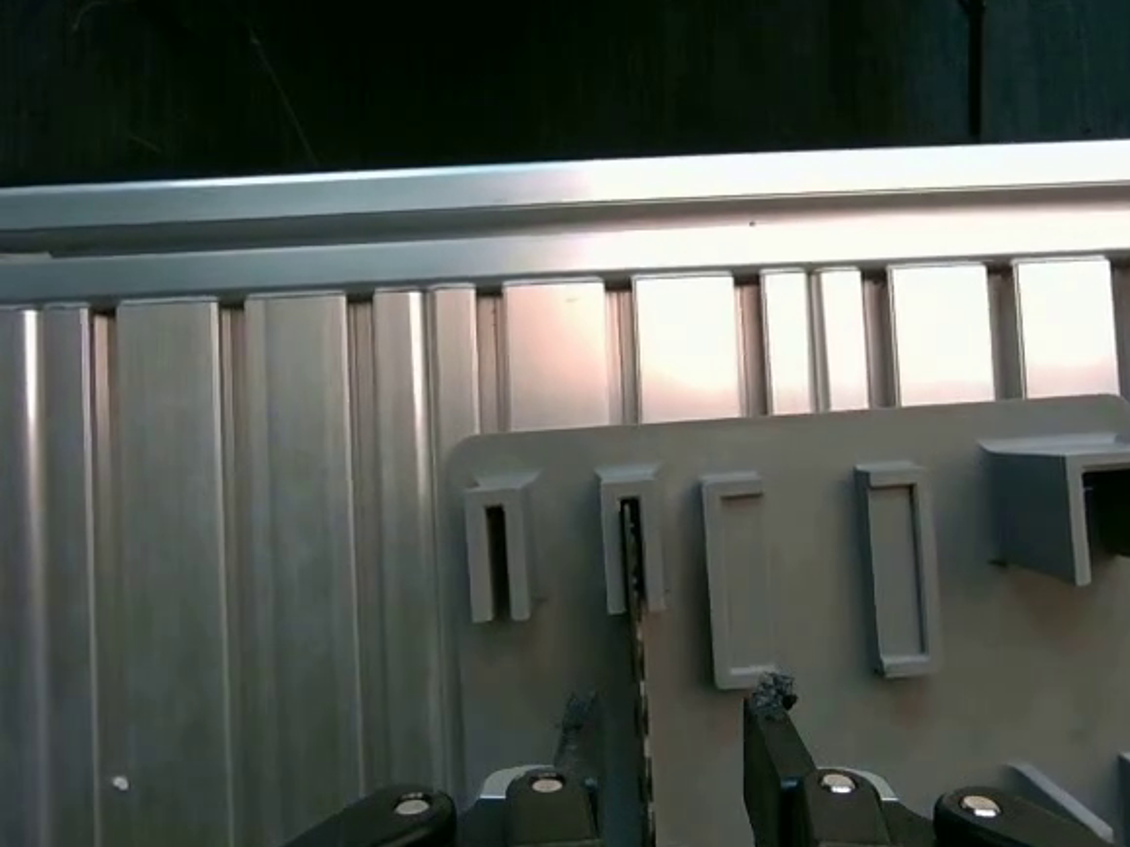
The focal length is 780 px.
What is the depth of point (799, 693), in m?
0.227
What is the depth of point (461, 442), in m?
0.230
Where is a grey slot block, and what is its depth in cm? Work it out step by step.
Location: (894, 504)
Edge pixels: (892, 464), (908, 676)
Size in pixels = √((908 - 892)² + (676 - 464)²) = 213 px
Real size ≈ 6.0 cm
Depth = focal length · real size / size in pixels = 780 · 6.0 / 213 = 22.0 cm
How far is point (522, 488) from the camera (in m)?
0.212
